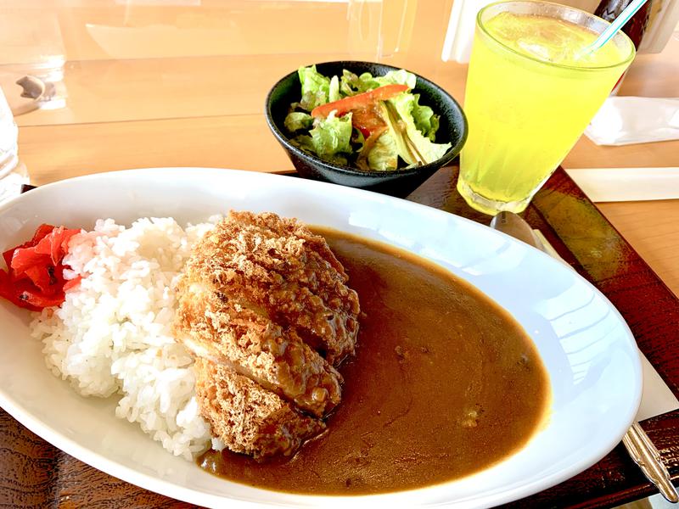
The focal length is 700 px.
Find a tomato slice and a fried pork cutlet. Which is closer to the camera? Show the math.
Tomato slice: at (358, 100), depth ≈ 42.7 cm
Fried pork cutlet: at (268, 312), depth ≈ 32.0 cm
Compare the depths: 32.0 < 42.7
Closer: fried pork cutlet
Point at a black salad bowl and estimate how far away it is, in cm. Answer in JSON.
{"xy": [358, 176], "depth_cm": 37.9}
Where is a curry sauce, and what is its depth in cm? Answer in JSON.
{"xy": [412, 387], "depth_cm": 34.2}
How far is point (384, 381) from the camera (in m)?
0.344
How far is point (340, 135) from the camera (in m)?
0.408
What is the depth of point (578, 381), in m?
0.339
